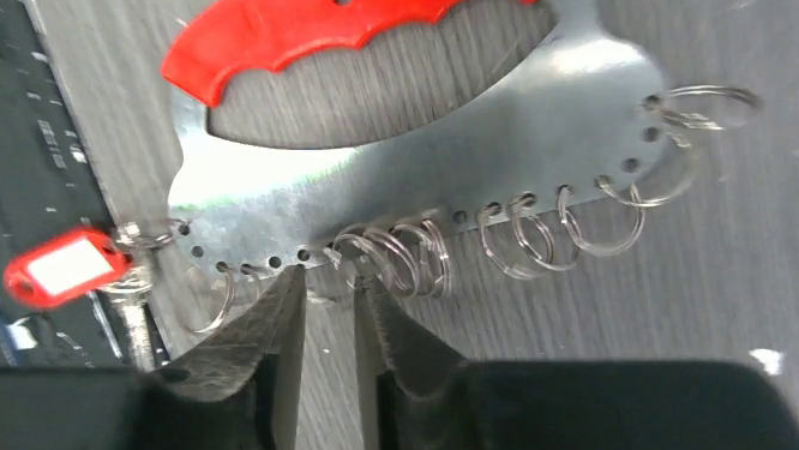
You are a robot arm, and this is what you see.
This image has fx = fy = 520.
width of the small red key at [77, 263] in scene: 0.9 inches
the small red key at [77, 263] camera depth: 7.0 inches
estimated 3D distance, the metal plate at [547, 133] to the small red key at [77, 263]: 6.2 inches
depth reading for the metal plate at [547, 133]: 5.7 inches
